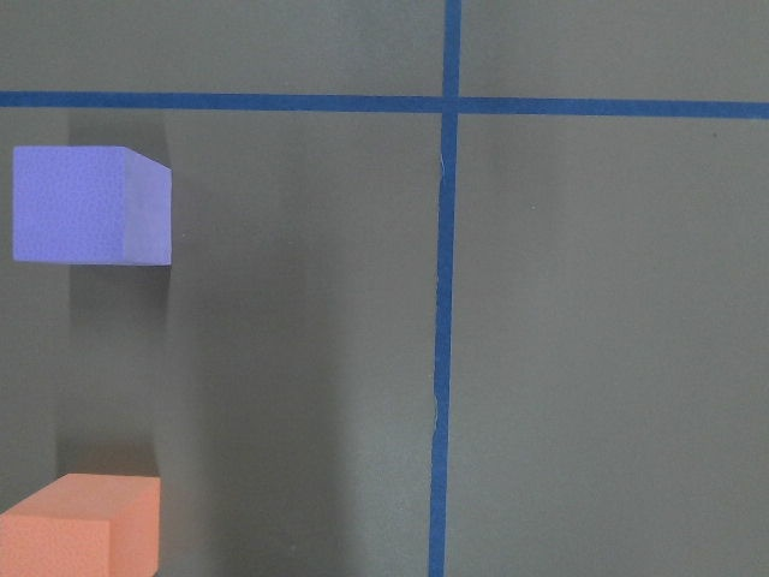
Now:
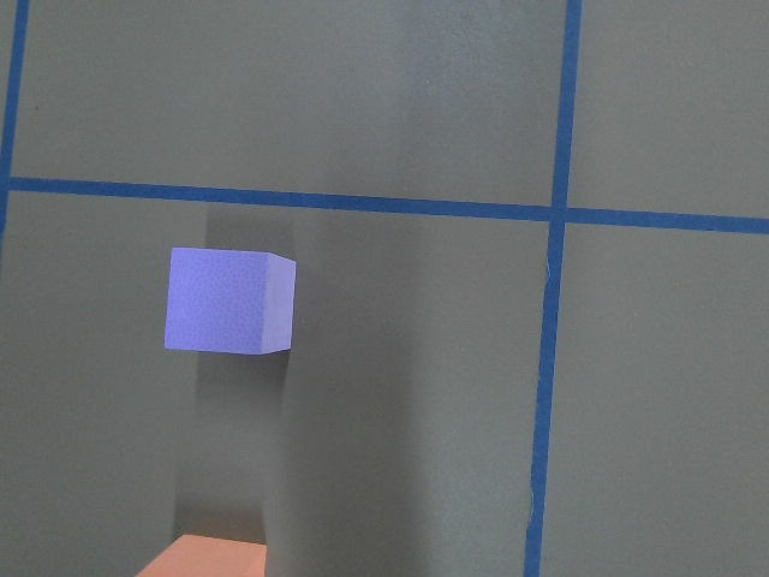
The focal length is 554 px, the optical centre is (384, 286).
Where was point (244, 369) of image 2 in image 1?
[122, 290]
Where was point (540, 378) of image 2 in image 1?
[438, 279]
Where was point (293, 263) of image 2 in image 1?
[167, 170]
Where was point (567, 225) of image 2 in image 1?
[461, 116]
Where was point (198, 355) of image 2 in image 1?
[67, 275]
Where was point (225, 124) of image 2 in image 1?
[81, 18]
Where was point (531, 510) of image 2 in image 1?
[435, 416]
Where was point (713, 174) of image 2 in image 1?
[608, 56]
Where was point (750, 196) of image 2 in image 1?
[645, 78]
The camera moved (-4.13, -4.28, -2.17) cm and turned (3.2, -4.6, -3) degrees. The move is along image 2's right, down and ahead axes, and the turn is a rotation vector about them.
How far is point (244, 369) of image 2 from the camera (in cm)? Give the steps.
Match in image 1: (122, 290)
Lens distortion: small
With the camera's turn undone = (122, 290) rotated by (-3.2, 4.6, 3) degrees = (174, 308)
Parallax in x = 174 − 244 = -70 px
Pixels from centre = 174 − 384 = -210 px
Depth = (focal length × move right − pixels from centre × move ahead) / parallax = (554 × (-4.13) − (-210) × (-2.17)) / (-70) = (-2288.02 − 455.7) / (-70) = -2743.72 / (-70) = 39.2 cm
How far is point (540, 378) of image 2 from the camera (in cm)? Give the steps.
Match in image 1: (438, 279)
Lens distortion: small
With the camera's turn undone = (438, 279) rotated by (-3.2, 4.6, 3) degrees = (483, 314)
Parallax in y = 314 − 378 = -64 px
Pixels from centre = 314 − 286 = 28 px
Depth = (focal length × move down − pixels from centre × move ahead) / parallax = (554 × (-4.28) − 28 × (-2.17)) / (-64) = (-2371.12 − (-60.76)) / (-64) = -2310.36 / (-64) = 36.1 cm
